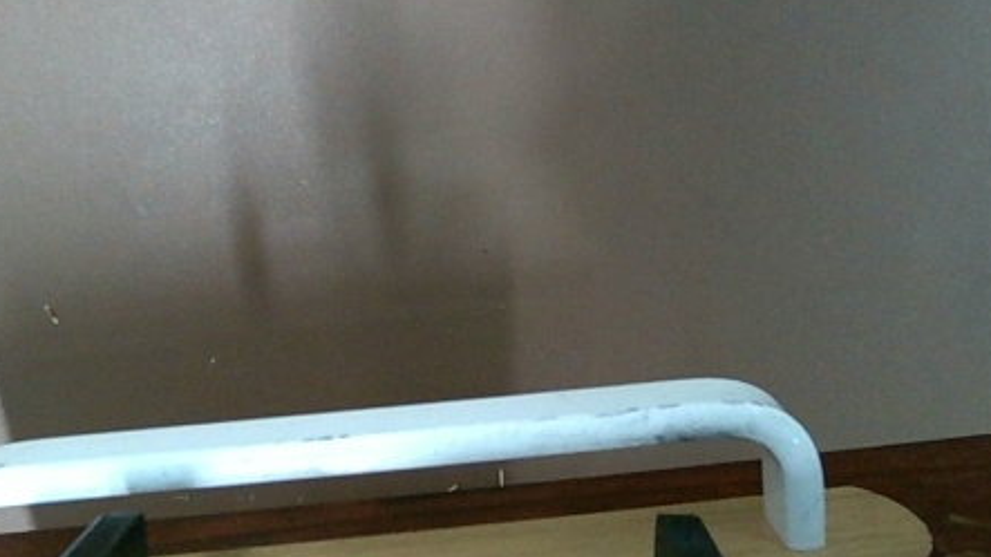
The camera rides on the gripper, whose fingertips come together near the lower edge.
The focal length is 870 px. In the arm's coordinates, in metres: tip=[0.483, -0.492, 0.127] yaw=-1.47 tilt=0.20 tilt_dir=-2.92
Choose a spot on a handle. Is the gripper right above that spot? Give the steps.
Handle: at (365, 448)
Where the gripper would land: (417, 284)
Error right in the image ~ -0.006 m
Error up in the image ~ 0.022 m (measured in the arm's xy plane; from this camera angle, the point appears below the landing spot)
Image right, in the arm's axes = (cos(yaw), sin(yaw)) = (cos(-1.47), sin(-1.47)) = (0.101, -0.995)
Image up, in the arm's axes = (-sin(yaw), cos(yaw)) = (0.995, 0.101)
Move = error right * image right + error up * image up = -0.006 * (0.101, -0.995) + 0.022 * (0.995, 0.101) = (0.021, 0.008) m
Target = tip + move = (0.483, -0.492) + (0.021, 0.008) = (0.504, -0.484) m
Distance to move = sqrt(0.021**2 + 0.008**2) = 0.022 m
Lined up (within 0.02 m)? 0.022 >= 0.02, so no
